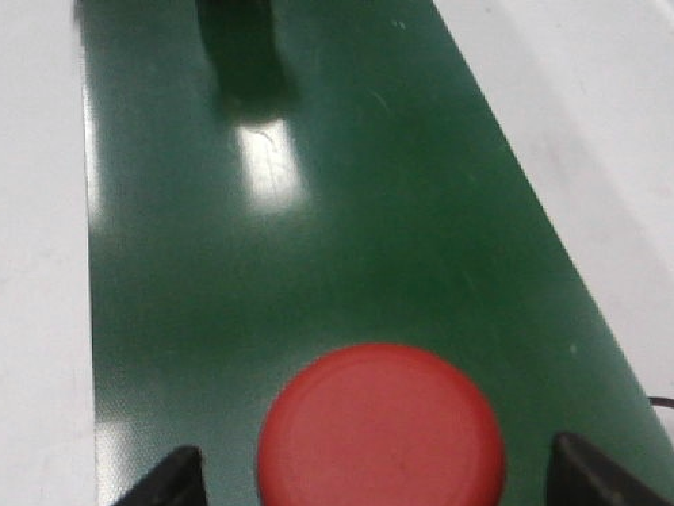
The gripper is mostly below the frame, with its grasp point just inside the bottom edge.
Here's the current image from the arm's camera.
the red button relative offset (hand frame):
0.1 cm left, then 1.1 cm up, then 0.3 cm back
